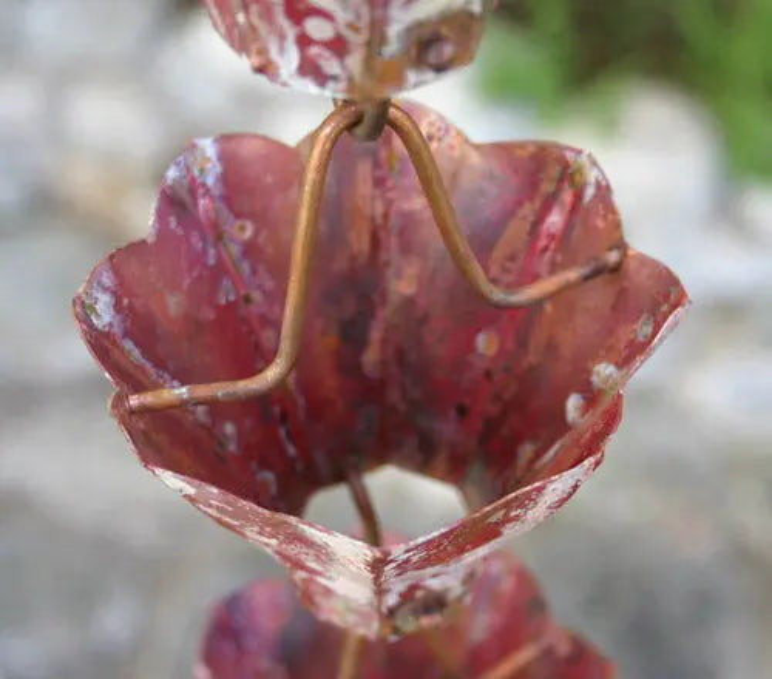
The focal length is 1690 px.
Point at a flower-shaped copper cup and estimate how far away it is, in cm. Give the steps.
Pixel: (377, 352)
Opposite edges: (94, 352), (660, 338)
Apparent size = sqrt((660 - 94)^2 + (352 - 338)^2) = 566 px
Physical size ≈ 9.7 cm
Distance = focal length * physical size / apparent size = 1690 * 9.7 / 566 = 29.0 cm
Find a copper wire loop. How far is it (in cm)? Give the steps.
Pixel: (308, 250)
Opposite edges: (132, 398), (623, 246)
Apparent size = sqrt((623 - 132)^2 + (398 - 246)^2) = 514 px
Physical size ≈ 7.8 cm
Distance = focal length * physical size / apparent size = 1690 * 7.8 / 514 = 25.6 cm
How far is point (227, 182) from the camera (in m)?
0.284
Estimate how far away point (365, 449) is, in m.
0.324
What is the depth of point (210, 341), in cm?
28.5
